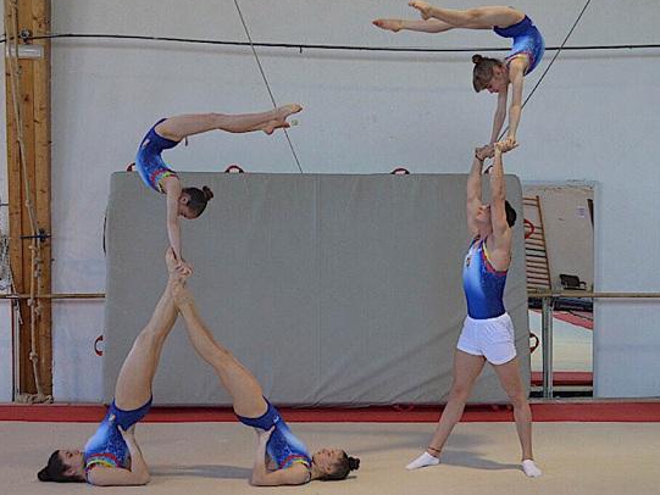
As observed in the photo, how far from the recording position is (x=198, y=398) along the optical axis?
5.85 m

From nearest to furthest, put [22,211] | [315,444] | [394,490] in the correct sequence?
[394,490], [315,444], [22,211]

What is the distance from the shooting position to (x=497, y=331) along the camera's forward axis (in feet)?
14.3

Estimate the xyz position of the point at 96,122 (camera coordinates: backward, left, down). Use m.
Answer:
(-6.52, 1.68, -0.90)

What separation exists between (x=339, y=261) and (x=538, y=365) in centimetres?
168

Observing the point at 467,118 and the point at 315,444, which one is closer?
the point at 315,444

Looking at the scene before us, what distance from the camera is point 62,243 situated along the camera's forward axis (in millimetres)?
6518

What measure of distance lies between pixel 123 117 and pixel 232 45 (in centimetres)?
94

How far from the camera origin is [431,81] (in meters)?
6.62

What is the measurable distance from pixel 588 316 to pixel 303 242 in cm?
221

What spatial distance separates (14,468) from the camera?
4455 millimetres

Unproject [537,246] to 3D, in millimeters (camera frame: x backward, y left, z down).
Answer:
(-6490, -1497, -4)

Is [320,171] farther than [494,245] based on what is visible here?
Yes

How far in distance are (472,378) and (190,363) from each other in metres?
2.12

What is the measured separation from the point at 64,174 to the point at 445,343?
2965 millimetres

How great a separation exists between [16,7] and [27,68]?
1.38 ft

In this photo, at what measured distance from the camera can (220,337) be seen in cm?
585

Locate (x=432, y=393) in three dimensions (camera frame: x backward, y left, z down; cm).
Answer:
(-590, -67, 95)

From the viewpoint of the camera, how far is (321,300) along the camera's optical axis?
19.3ft

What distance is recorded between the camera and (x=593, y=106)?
261 inches

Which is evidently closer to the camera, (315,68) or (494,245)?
(494,245)

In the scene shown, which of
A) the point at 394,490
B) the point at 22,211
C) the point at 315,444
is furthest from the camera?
the point at 22,211

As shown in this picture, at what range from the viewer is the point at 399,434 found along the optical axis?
17.4 ft
